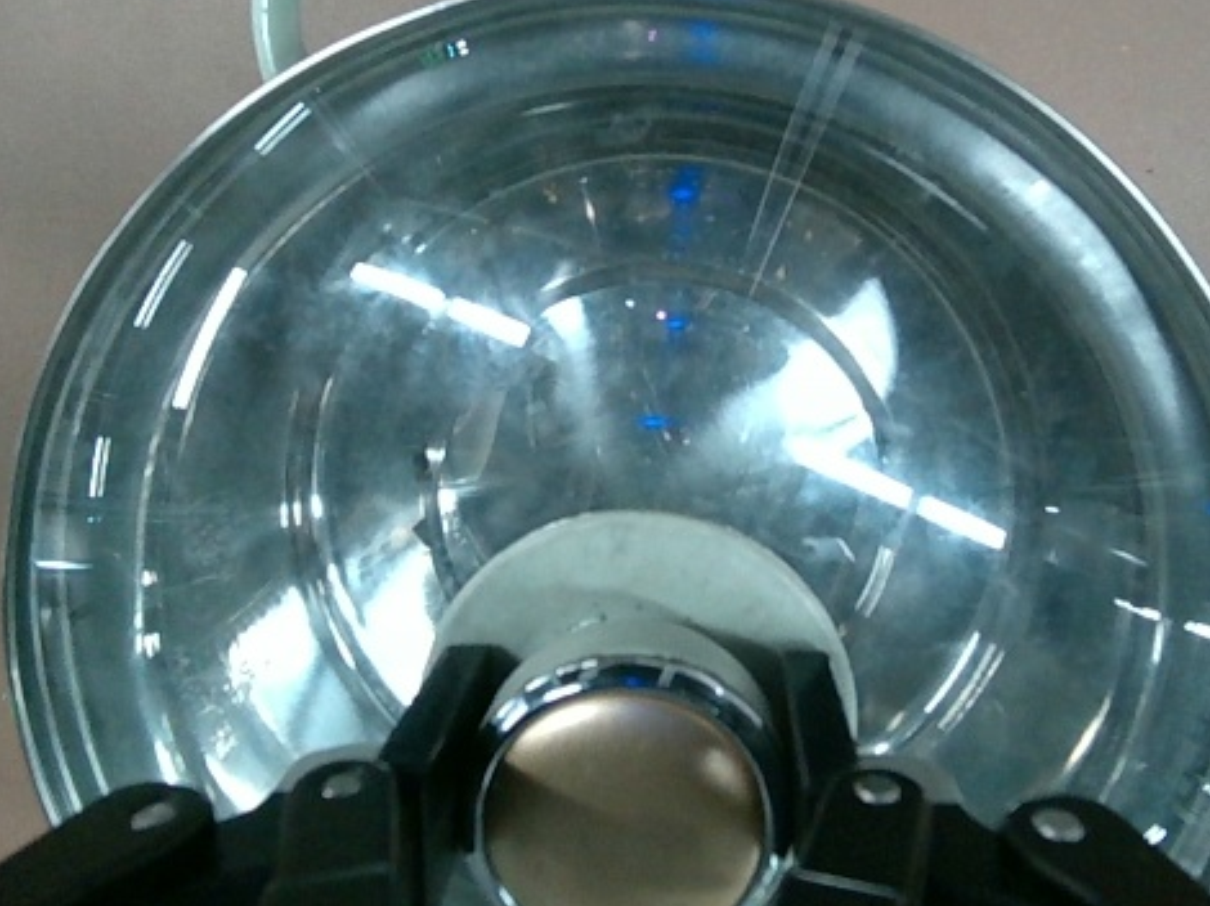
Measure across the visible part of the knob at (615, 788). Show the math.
Actual size ≈ 3.6 cm
Opposite edges: (482, 788), (768, 788)
Size in pixels = 768 − 482 = 286 px
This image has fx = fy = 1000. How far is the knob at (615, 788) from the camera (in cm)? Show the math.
Depth = focal length × actual size ÷ size in pixels = 1000 × 3.6 ÷ 286 = 12.6 cm
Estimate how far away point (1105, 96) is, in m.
0.306
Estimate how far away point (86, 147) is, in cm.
30.8
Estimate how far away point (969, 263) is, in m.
0.210
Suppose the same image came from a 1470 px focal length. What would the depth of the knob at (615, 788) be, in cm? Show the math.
Depth = focal length × actual size ÷ size in pixels = 1470 × 3.6 ÷ 286 = 18.5 cm
